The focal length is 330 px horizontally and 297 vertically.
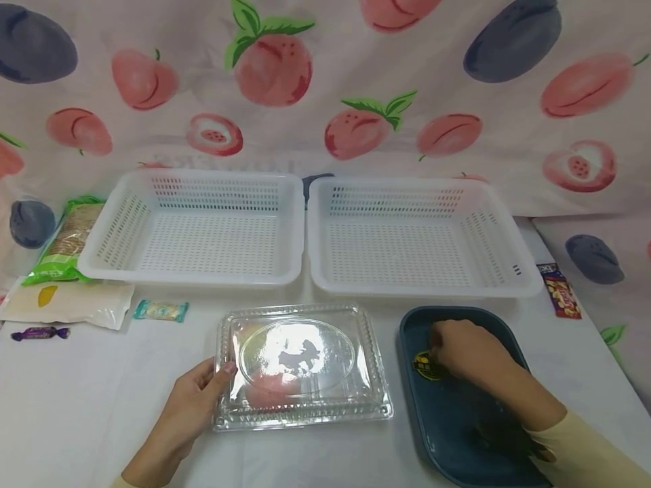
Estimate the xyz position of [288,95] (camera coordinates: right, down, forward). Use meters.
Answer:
(-0.054, -0.240, 0.472)

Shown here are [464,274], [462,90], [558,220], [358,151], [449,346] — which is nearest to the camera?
[449,346]

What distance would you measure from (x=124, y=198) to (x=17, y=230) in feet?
0.627

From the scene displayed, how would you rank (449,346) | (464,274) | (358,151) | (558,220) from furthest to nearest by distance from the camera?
(558,220) → (464,274) → (358,151) → (449,346)

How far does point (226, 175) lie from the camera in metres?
0.633

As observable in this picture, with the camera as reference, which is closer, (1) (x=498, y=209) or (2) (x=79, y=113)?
(2) (x=79, y=113)

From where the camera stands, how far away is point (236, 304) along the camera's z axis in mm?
559

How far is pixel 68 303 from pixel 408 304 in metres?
0.575

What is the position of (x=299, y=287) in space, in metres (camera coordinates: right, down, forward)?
(-0.048, 0.088, 0.589)

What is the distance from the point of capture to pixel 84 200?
63.6 cm

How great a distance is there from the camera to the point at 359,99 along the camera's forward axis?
477mm

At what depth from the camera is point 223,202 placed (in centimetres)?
66.6

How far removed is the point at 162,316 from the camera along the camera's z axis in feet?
1.711

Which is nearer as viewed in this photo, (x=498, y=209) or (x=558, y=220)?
(x=498, y=209)

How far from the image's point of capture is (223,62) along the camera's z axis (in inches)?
16.80

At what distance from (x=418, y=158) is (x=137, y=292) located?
1.848 ft

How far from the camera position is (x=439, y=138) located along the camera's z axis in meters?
0.567

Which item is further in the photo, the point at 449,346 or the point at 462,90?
the point at 462,90

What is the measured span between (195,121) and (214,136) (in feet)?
0.133

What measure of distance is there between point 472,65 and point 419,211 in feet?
1.023

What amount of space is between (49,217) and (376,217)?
66.7 cm

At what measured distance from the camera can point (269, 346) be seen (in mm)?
430

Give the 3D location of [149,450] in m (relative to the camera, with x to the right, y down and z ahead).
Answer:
(-0.187, 0.245, 0.325)
